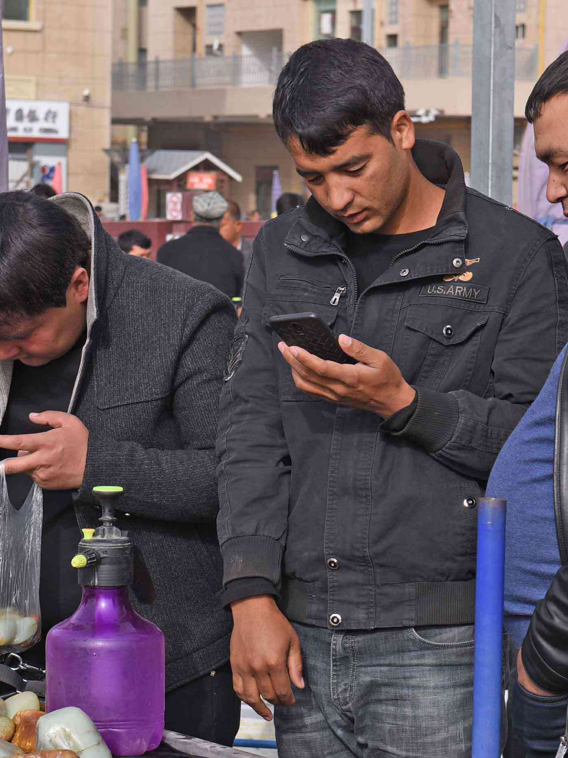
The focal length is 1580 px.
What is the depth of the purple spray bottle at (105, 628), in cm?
212.5
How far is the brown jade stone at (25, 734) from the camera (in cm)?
207.4
